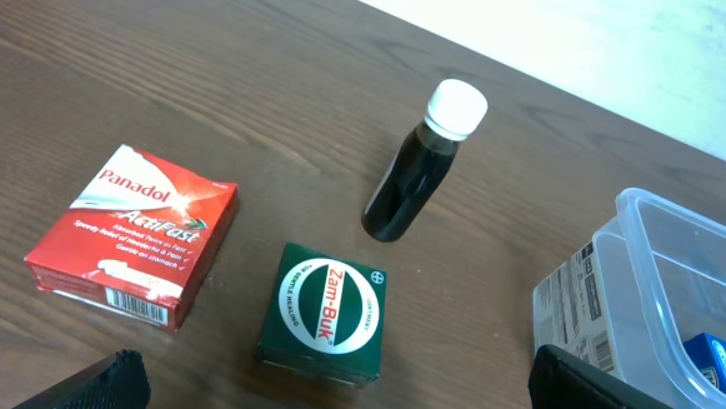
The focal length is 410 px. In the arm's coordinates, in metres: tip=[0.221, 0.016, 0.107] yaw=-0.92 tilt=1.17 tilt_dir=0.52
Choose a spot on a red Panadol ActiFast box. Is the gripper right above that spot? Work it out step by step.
Red Panadol ActiFast box: at (121, 257)
Where the gripper would land: below the picture
Gap right in the picture: about -0.074 m
Gap up in the picture: about 0.076 m
Picture right, in the arm's axes = (cos(yaw), sin(yaw)) = (cos(-0.92), sin(-0.92)) = (0.606, -0.796)
Picture up, in the arm's axes = (-sin(yaw), cos(yaw)) = (0.796, 0.606)
Move = gap right * picture right + gap up * picture up = -0.074 * (0.606, -0.796) + 0.076 * (0.796, 0.606) = (0.016, 0.105) m
Goal = tip + move = (0.221, 0.016) + (0.016, 0.105) = (0.237, 0.121) m
Length of the move = sqrt(0.016^2 + 0.105^2) = 0.106 m
Lined up (within 0.02 m)? 0.106 >= 0.02, so no
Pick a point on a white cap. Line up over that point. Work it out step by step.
White cap: at (457, 104)
Where the gripper would land: below the picture
Gap right in the picture: about 0.076 m
Gap up in the picture: about 0.154 m
Picture right, in the arm's axes = (cos(yaw), sin(yaw)) = (cos(-0.92), sin(-0.92)) = (0.606, -0.796)
Picture up, in the arm's axes = (-sin(yaw), cos(yaw)) = (0.796, 0.606)
Move = gap right * picture right + gap up * picture up = 0.076 * (0.606, -0.796) + 0.154 * (0.796, 0.606) = (0.169, 0.033) m
Goal = tip + move = (0.221, 0.016) + (0.169, 0.033) = (0.390, 0.049) m
Length of the move = sqrt(0.169^2 + 0.033^2) = 0.172 m
Lined up already (within 0.02 m)? 0.172 >= 0.02, so no
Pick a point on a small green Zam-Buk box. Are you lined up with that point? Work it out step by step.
Small green Zam-Buk box: at (324, 319)
Where the gripper would land: below the picture
Gap right in the picture: about 0.029 m
Gap up in the picture: about 0.062 m
Picture right, in the arm's axes = (cos(yaw), sin(yaw)) = (cos(-0.92), sin(-0.92)) = (0.606, -0.796)
Picture up, in the arm's axes = (-sin(yaw), cos(yaw)) = (0.796, 0.606)
Move = gap right * picture right + gap up * picture up = 0.029 * (0.606, -0.796) + 0.062 * (0.796, 0.606) = (0.067, 0.014) m
Goal = tip + move = (0.221, 0.016) + (0.067, 0.014) = (0.288, 0.030) m
Length of the move = sqrt(0.067^2 + 0.014^2) = 0.068 m
Lined up (within 0.02 m)? 0.068 >= 0.02, so no
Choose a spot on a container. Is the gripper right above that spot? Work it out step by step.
Container: at (632, 298)
Where the gripper would land: below the picture
Gap right in the picture: about 0.178 m
Gap up in the picture: about 0.071 m
Picture right, in the arm's axes = (cos(yaw), sin(yaw)) = (cos(-0.92), sin(-0.92)) = (0.606, -0.796)
Picture up, in the arm's axes = (-sin(yaw), cos(yaw)) = (0.796, 0.606)
Move = gap right * picture right + gap up * picture up = 0.178 * (0.606, -0.796) + 0.071 * (0.796, 0.606) = (0.164, -0.099) m
Goal = tip + move = (0.221, 0.016) + (0.164, -0.099) = (0.385, -0.083) m
Length of the move = sqrt(0.164^2 + (-0.099)^2) = 0.192 m
Lined up (within 0.02 m)? 0.192 >= 0.02, so no
